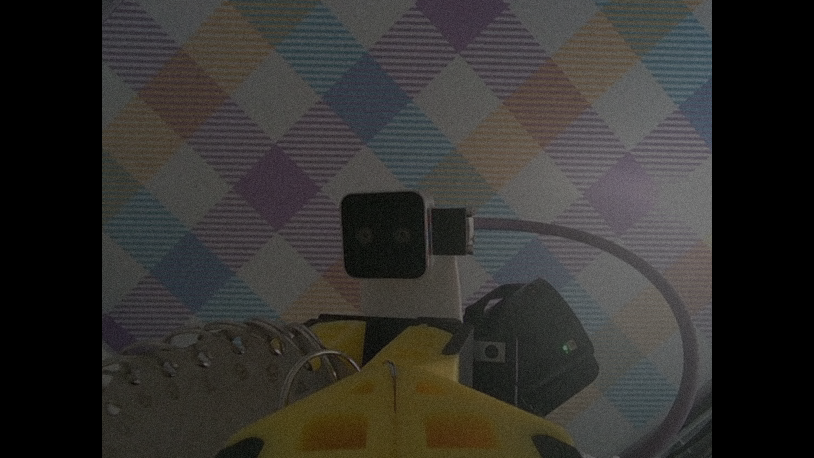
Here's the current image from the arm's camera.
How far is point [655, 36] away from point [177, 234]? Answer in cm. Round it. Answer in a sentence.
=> The real-world distance between point [655, 36] and point [177, 234] is approximately 72 cm.
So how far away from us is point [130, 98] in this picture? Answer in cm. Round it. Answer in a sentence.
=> The distance between the lens and point [130, 98] is 56 cm.
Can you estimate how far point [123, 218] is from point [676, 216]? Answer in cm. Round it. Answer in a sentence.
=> From point [676, 216] to point [123, 218] it is 79 cm.
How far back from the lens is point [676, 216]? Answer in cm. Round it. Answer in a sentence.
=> The range from the camera to point [676, 216] is 63 cm.
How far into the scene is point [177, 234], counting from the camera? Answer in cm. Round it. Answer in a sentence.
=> Point [177, 234] has a depth from the camera of 60 cm.
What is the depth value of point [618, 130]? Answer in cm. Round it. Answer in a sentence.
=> Relative to the camera, point [618, 130] sits at a depth of 61 cm.
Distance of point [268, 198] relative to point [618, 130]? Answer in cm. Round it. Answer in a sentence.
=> Point [618, 130] and point [268, 198] sit about 50 cm from each other.
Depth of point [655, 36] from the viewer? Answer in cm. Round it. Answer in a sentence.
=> The camera is separated from point [655, 36] by 59 cm.
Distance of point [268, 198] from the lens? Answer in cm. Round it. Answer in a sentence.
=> Point [268, 198] appears at a camera distance of 60 cm.
